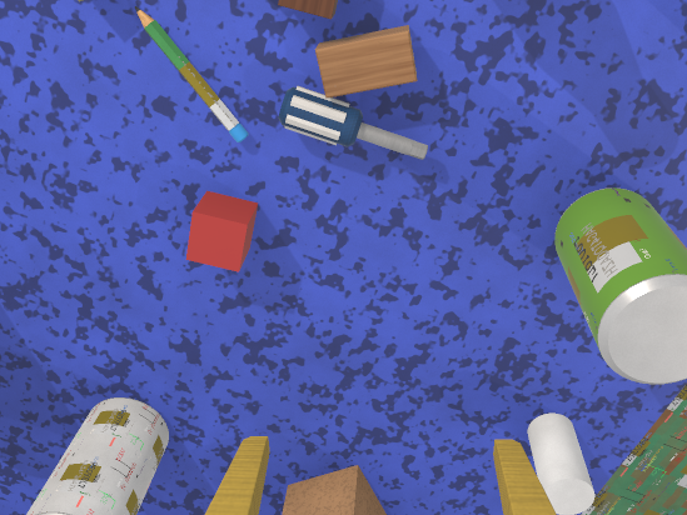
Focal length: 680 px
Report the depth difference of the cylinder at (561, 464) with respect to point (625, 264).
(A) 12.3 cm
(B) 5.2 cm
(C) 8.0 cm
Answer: A
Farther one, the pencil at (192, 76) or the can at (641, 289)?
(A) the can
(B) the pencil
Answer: B
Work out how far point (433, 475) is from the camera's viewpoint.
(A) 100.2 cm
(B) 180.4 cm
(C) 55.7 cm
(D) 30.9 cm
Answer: C
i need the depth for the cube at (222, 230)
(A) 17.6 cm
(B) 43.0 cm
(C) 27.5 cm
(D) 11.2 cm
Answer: B
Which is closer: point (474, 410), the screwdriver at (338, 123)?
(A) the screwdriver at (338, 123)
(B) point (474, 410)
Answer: A
